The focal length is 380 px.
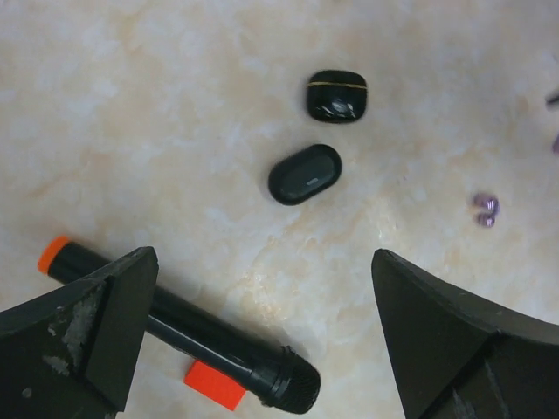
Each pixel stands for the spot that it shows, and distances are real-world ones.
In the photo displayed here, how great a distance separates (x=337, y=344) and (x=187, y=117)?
0.793ft

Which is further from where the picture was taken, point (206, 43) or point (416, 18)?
point (416, 18)

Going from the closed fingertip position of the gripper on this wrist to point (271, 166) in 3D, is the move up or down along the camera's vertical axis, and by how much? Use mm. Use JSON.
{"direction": "up", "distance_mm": 57}

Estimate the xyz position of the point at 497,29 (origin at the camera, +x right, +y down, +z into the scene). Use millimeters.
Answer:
(207, -171, 365)

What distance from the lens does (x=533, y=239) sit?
37.2cm

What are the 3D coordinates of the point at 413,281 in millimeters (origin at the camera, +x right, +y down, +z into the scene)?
(37, 20, 108)

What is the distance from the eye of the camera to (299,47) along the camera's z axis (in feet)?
1.10

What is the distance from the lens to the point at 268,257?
1.094 ft

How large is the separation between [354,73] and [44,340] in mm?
310

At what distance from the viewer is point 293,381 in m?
0.29

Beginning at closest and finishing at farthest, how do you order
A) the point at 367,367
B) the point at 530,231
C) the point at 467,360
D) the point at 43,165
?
the point at 467,360 < the point at 43,165 < the point at 367,367 < the point at 530,231

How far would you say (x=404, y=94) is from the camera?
1.154 feet

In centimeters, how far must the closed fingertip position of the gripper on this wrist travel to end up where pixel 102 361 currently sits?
6.8

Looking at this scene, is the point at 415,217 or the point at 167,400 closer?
the point at 167,400

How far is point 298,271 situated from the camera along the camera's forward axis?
1.108 ft

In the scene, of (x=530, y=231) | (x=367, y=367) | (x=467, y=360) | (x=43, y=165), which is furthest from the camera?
(x=530, y=231)

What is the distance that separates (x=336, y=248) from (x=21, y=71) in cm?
30.9

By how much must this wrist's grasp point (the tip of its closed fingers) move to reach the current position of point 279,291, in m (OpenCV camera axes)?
(0.007, 0.053, 0.186)

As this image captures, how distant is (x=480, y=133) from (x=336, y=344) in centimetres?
23.8

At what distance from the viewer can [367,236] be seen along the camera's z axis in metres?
0.35

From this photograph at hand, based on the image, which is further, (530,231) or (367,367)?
(530,231)

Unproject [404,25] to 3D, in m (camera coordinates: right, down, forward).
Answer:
(0.115, -0.170, 0.352)

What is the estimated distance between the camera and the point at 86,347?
3.54 inches

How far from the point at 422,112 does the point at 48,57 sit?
1.088ft

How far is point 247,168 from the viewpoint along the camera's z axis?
330mm

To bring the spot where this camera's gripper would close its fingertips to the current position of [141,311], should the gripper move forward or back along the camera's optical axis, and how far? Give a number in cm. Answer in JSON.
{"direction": "back", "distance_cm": 1.9}

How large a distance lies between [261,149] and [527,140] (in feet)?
0.84
